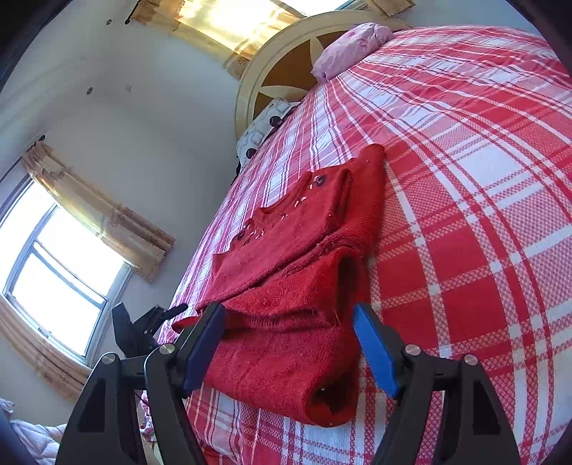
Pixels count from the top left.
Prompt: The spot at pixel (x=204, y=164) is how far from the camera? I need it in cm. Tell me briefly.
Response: Depth: 198.3 centimeters.

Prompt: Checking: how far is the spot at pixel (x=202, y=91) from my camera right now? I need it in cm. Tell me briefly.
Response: About 154.1 centimeters from the camera.

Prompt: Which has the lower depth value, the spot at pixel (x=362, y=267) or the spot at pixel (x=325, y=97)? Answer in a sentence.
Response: The closer one is the spot at pixel (x=362, y=267).

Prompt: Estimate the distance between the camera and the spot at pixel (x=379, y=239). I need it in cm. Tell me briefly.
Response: Looks like 16.7 centimeters.

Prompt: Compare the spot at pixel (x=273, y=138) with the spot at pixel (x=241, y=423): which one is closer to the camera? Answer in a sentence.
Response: I'd say the spot at pixel (x=241, y=423).

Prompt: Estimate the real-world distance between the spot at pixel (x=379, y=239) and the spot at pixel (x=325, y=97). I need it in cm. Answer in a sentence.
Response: That's roughly 88.8 centimeters.

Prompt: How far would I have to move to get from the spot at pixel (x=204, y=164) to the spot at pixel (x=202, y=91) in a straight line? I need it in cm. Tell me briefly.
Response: 75.0 centimeters or so.

